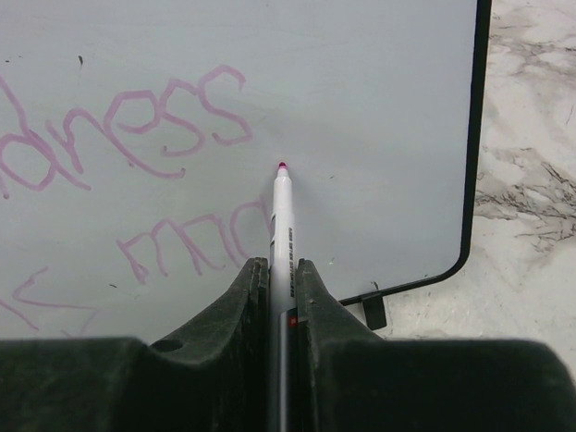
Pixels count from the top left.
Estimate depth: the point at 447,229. About 216 millimeters
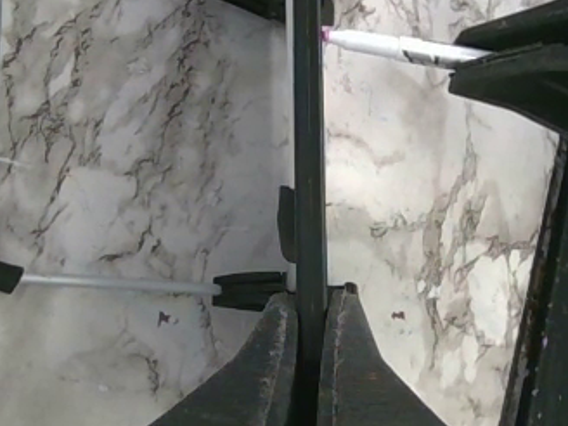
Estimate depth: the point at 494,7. About 534 millimeters
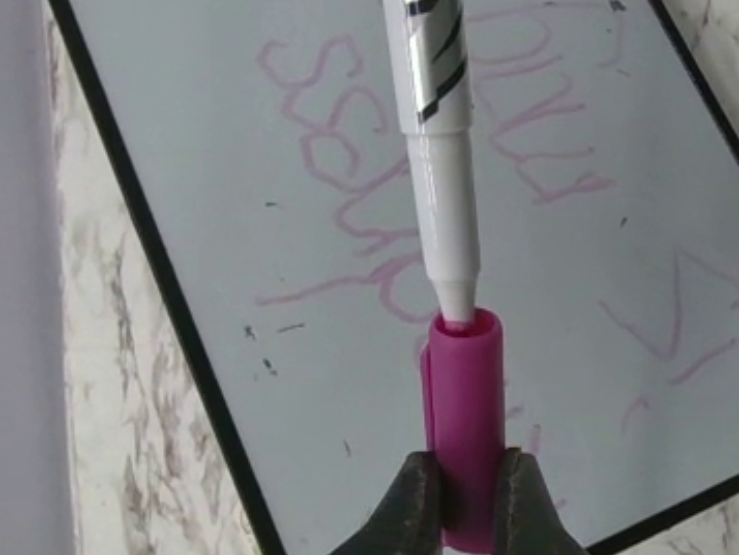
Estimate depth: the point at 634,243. About 302 millimeters
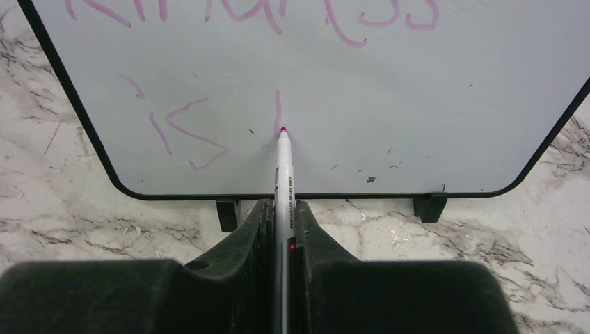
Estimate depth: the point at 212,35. About 149 millimeters
